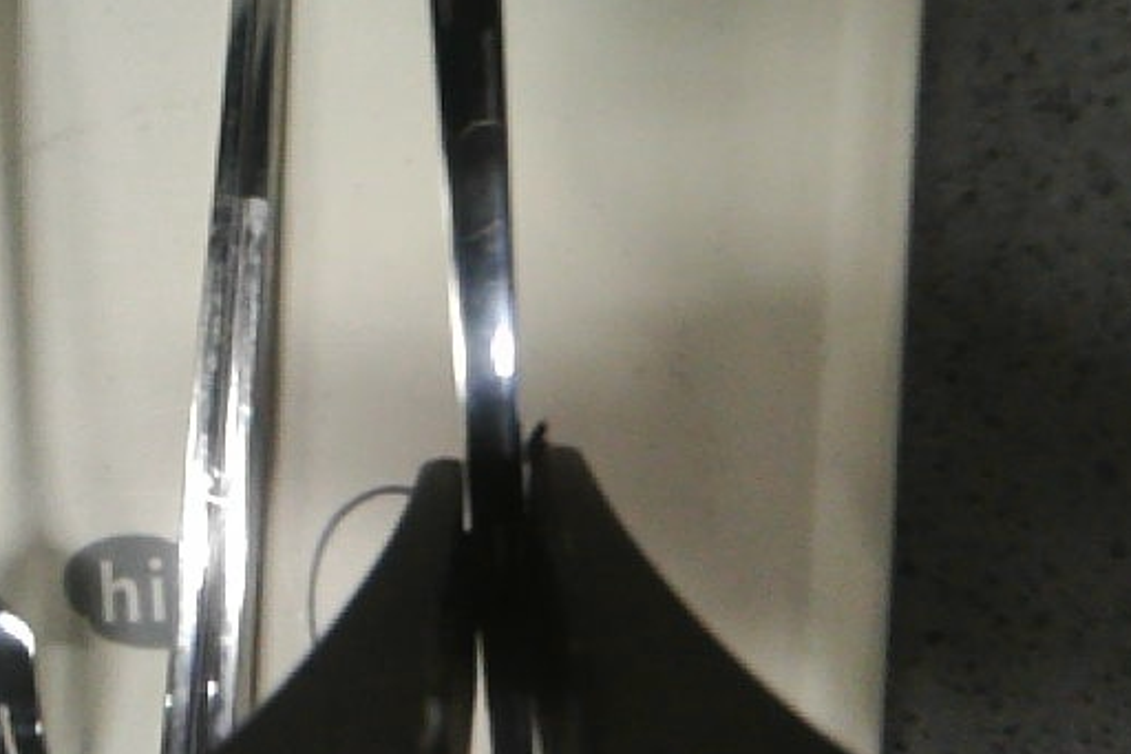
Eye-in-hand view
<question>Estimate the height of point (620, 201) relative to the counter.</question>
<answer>~0 millimetres</answer>
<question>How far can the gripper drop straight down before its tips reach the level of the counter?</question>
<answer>~58 millimetres</answer>
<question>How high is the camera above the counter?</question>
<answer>~175 millimetres</answer>
